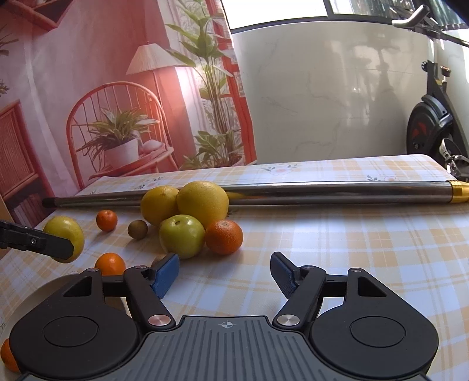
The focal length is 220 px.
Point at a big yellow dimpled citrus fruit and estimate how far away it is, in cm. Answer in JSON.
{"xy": [158, 205], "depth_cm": 26.4}
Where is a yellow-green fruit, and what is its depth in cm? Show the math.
Position in the image: (202, 200)
Edge pixels: (181, 188), (226, 216)
Size in the image = sqrt((226 - 181)**2 + (216 - 188)**2) = 53 px
Real size ~ 6.1 cm
Distance = focal length * real size / size in the image = 220 * 6.1 / 53 = 25.3 cm
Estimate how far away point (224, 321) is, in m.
0.058
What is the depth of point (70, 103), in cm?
57.5
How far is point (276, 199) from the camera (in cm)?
26.2
